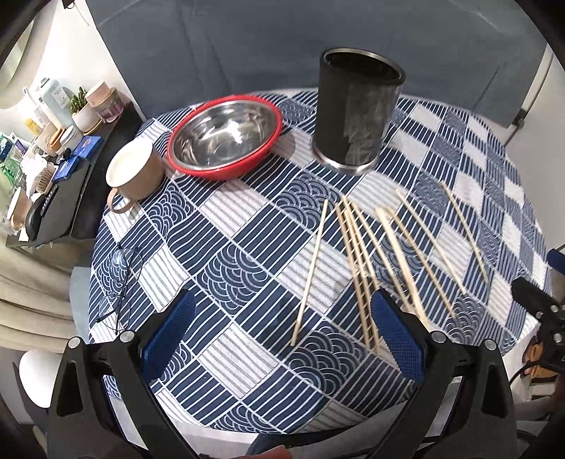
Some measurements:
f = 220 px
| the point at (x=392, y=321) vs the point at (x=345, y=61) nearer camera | The point at (x=392, y=321) |
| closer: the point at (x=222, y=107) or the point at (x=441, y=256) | The point at (x=441, y=256) |
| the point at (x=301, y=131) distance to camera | 35.2cm |
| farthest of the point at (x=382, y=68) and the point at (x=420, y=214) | The point at (x=420, y=214) |
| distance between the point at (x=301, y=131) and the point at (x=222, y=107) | 14.6cm |
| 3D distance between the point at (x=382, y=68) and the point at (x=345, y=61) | 5.1cm |
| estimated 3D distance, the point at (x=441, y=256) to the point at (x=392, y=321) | 24.3cm |
